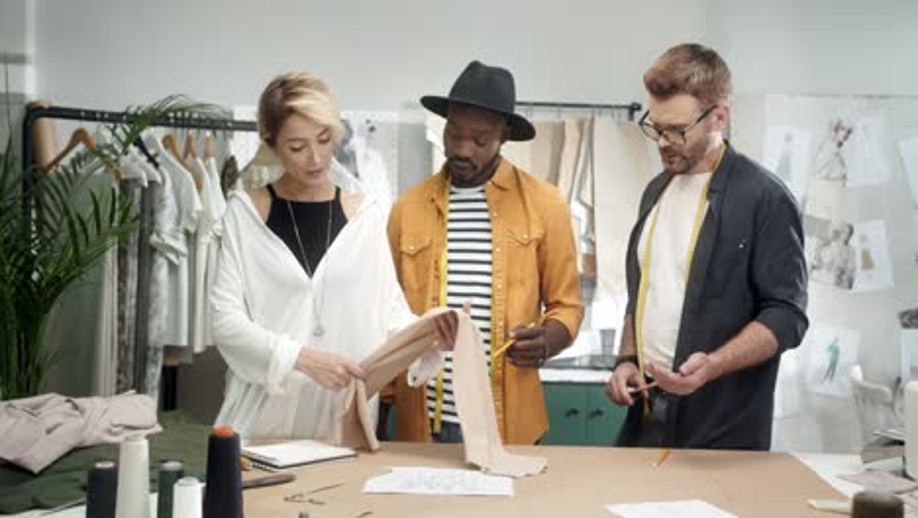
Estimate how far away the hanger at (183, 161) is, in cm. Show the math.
Edges: (163, 137), (202, 186)
Actual span ≈ 29.2 cm
Span in the image = √((202 − 163)² + (186 − 137)²) = 63 px
Focal length ≈ 950 px
Depth = focal length × actual span / span in the image = 950 × 29.2 / 63 = 440.3 cm
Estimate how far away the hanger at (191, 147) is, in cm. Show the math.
Edges: (188, 132), (191, 157)
Actual span ≈ 11.9 cm
Span in the image = √((191 − 188)² + (157 − 132)²) = 25 px
Depth = focal length × actual span / span in the image = 950 × 11.9 / 25 = 452.2 cm
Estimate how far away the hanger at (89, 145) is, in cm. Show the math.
Edges: (42, 166), (122, 177)
Actual span ≈ 36.3 cm
Span in the image = √((122 − 42)² + (177 − 166)²) = 81 px
Depth = focal length × actual span / span in the image = 950 × 36.3 / 81 = 425.7 cm
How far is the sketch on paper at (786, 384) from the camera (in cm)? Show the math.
Edges: (788, 351), (785, 417)
Actual span ≈ 32.9 cm
Span in the image = √((788 − 785)² + (417 − 351)²) = 66 px
Depth = focal length × actual span / span in the image = 950 × 32.9 / 66 = 473.6 cm
